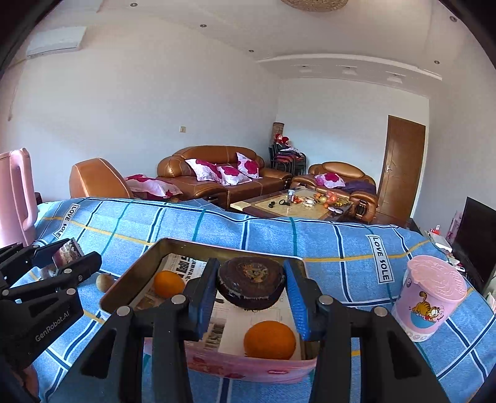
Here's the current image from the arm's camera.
Looking at the dark brown halved fruit, how wide is it?
(A) 7.7 centimetres (B) 3.9 centimetres
B
